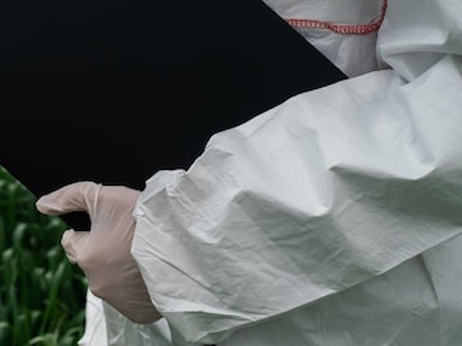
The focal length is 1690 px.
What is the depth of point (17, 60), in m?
1.261
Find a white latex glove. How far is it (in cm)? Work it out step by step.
Pixel: (105, 244)
Edge pixels: (75, 183), (142, 322)
Size in pixels = √((142 - 75)² + (322 - 183)²) = 154 px
True size ≈ 11.3 cm
Depth = focal length × true size / size in pixels = 1690 × 11.3 / 154 = 124.0 cm
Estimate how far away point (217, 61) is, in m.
1.223
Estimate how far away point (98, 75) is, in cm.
124.7
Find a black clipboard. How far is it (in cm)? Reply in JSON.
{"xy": [109, 48], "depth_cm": 124.1}
